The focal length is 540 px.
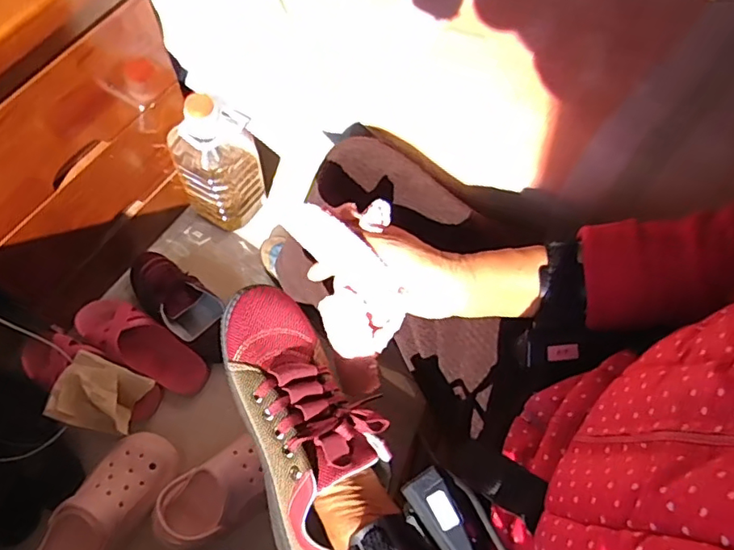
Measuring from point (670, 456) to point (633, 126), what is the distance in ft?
1.218

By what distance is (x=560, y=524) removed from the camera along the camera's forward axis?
0.924 feet

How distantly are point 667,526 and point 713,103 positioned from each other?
454 millimetres

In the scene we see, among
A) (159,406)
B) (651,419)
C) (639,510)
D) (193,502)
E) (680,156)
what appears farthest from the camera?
(159,406)

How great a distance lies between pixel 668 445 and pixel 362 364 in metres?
0.287

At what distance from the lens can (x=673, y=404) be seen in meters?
0.258

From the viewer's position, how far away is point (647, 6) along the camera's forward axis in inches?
22.96

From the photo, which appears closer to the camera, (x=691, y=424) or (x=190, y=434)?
(x=691, y=424)

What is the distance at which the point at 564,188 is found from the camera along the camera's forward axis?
21.18 inches

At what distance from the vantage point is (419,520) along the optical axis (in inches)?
14.70

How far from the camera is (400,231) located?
47.8 centimetres

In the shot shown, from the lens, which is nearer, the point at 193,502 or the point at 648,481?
the point at 648,481

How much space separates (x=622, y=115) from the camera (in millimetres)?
526

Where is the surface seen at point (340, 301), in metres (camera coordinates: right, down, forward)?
(-0.024, 0.024, 0.462)

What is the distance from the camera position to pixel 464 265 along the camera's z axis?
17.45 inches

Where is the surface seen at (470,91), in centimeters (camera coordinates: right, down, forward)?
(10.0, -17.8, 55.5)

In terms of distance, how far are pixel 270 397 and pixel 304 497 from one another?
0.255ft

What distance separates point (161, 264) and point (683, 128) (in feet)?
2.589

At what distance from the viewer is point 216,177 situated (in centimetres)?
91.2

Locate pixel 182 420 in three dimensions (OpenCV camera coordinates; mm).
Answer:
(-312, 247, 887)

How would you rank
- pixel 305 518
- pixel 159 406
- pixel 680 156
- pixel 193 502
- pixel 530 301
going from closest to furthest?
pixel 305 518
pixel 530 301
pixel 680 156
pixel 193 502
pixel 159 406

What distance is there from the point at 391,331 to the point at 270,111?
1.662 ft

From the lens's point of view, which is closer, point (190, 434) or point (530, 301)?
point (530, 301)
